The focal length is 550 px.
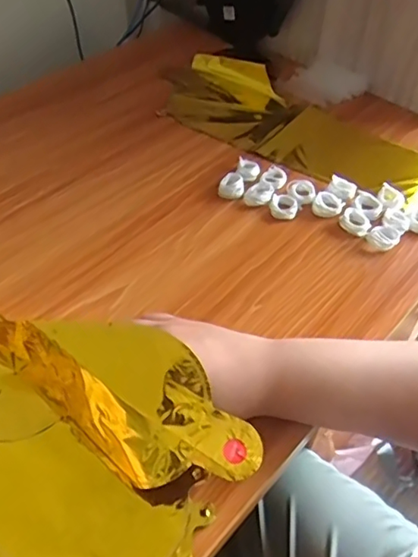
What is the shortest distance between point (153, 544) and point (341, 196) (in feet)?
1.21

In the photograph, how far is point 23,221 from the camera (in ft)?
1.78

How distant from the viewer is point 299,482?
600 millimetres

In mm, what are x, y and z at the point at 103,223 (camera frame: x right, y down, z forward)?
(-107, -56, 551)

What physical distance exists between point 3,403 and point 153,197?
25.2 centimetres

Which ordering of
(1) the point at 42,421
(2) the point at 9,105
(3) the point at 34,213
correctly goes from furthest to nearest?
(2) the point at 9,105 > (3) the point at 34,213 > (1) the point at 42,421

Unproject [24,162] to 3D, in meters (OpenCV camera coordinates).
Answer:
(-0.202, -0.128, 0.594)

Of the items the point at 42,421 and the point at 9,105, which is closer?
the point at 42,421

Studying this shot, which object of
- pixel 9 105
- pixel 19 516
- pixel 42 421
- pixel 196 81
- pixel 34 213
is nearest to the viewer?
pixel 19 516

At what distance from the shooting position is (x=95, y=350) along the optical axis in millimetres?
378

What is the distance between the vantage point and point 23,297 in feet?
1.60

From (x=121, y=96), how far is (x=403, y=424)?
517 mm

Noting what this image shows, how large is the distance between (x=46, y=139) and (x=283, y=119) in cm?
30.1

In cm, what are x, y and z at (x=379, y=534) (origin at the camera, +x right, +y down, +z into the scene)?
(17.4, 26.0, 57.7)

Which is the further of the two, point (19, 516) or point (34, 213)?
point (34, 213)

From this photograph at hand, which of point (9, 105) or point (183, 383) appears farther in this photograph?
point (9, 105)

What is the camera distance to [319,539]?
574mm

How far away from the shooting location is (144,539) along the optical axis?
0.36m

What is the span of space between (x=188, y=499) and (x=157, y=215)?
0.28m

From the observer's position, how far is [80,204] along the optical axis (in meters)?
0.56

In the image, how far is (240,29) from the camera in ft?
2.53

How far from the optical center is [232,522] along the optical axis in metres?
0.36

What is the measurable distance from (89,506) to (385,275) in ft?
1.06
